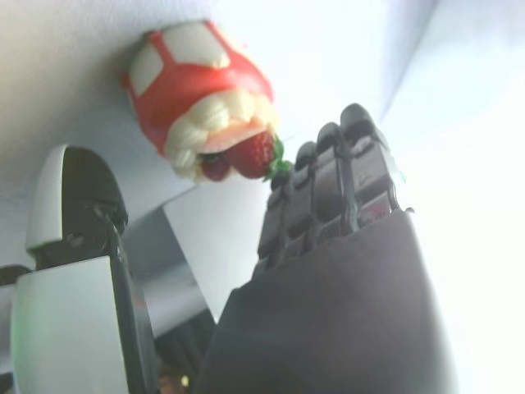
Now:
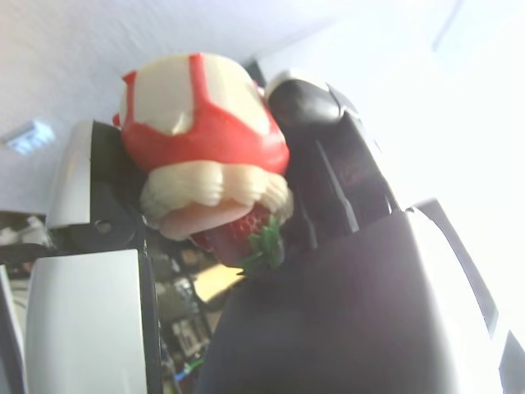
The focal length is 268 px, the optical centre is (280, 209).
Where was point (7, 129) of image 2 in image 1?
out of view
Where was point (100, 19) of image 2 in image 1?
out of view
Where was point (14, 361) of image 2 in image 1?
out of view
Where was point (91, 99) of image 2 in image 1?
out of view
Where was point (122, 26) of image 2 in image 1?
out of view
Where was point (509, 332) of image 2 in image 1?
out of view
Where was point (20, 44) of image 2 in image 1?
out of view
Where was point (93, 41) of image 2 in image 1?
out of view
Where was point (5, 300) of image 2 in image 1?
out of view
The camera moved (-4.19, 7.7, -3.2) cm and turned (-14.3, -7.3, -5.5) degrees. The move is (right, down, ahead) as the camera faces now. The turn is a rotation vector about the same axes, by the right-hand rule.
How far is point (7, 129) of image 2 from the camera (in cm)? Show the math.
In image 1: out of view, so can't triangulate
Depth ≈ 21.5 cm
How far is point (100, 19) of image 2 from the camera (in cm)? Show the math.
In image 1: out of view, so can't triangulate
Depth ≈ 16.6 cm
